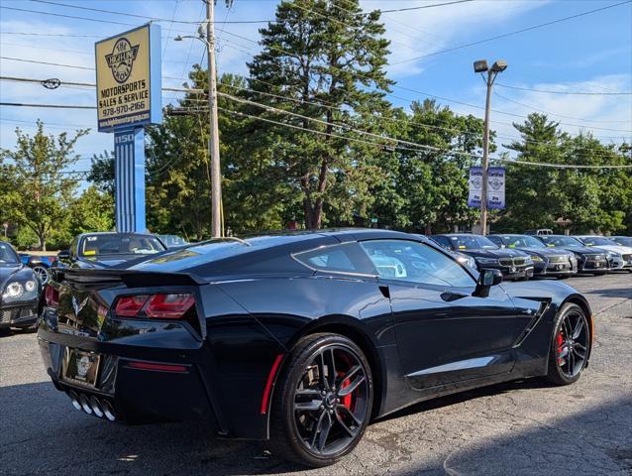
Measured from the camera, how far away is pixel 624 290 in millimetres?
13969

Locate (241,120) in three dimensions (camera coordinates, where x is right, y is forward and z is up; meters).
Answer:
(-5.55, 43.47, 8.71)

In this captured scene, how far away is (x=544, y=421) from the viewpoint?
13.8 feet

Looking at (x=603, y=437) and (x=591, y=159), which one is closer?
(x=603, y=437)

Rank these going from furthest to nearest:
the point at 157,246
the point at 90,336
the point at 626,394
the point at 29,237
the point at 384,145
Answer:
the point at 29,237
the point at 384,145
the point at 157,246
the point at 626,394
the point at 90,336

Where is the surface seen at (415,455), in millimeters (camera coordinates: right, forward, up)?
(608, 3574, -1327)

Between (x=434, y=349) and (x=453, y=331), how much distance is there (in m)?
0.23

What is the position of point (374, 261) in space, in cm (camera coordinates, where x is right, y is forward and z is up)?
(40, 402, -16)

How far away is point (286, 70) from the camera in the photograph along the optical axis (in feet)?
118

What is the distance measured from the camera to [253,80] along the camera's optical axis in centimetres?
3581

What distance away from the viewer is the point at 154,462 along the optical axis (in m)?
3.51

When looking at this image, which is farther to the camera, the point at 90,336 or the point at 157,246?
the point at 157,246

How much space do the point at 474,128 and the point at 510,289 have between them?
187 ft

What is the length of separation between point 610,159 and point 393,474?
59.4 m

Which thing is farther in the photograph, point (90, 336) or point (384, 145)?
point (384, 145)

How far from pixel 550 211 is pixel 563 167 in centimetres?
460

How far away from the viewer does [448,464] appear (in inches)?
135

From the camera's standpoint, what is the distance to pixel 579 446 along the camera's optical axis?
371cm

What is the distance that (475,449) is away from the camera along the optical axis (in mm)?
3662

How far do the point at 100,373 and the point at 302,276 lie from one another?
4.15ft

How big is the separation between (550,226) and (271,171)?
2831 cm

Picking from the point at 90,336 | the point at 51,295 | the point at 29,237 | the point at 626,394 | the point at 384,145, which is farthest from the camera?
the point at 29,237

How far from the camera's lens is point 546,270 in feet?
59.4
